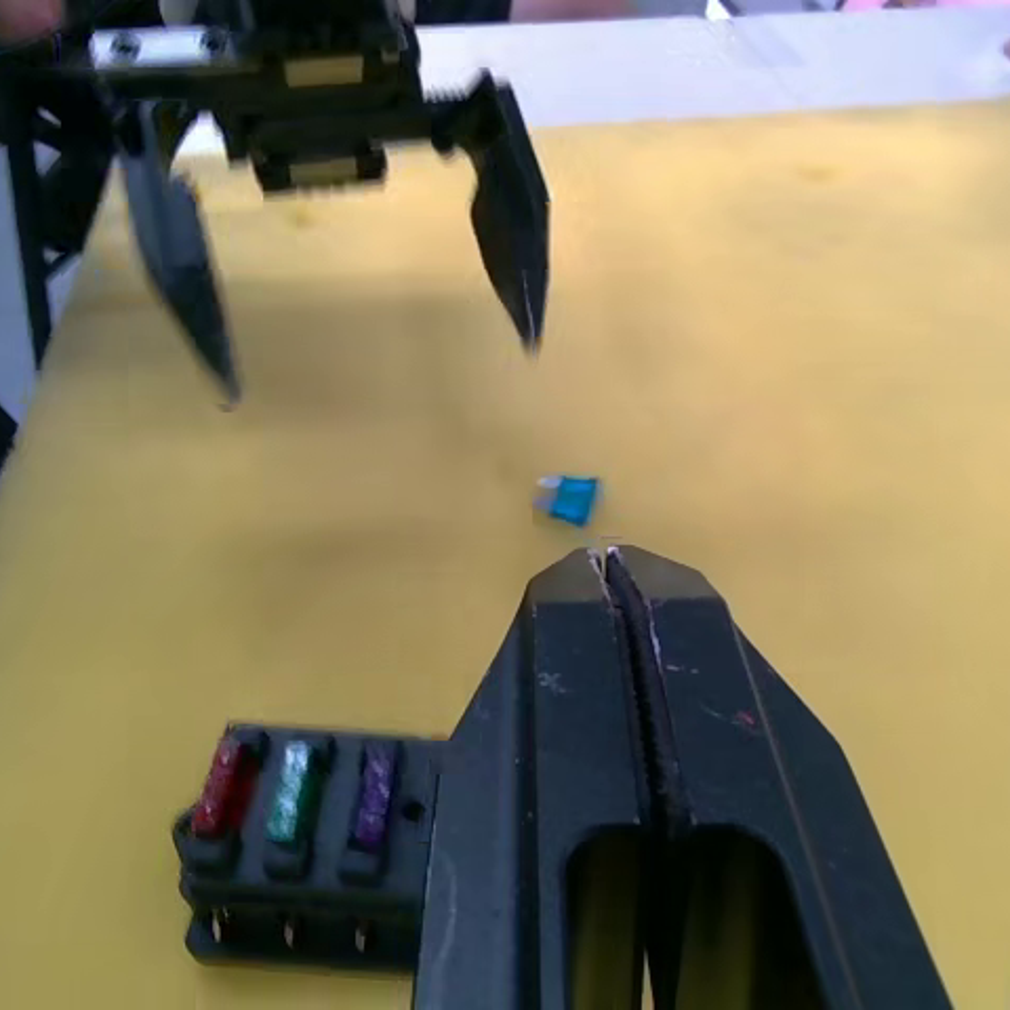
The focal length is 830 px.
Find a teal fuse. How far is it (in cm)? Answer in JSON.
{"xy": [301, 769], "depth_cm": 16.8}
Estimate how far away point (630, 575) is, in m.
0.08
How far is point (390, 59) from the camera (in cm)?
20.3
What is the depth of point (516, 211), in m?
0.21
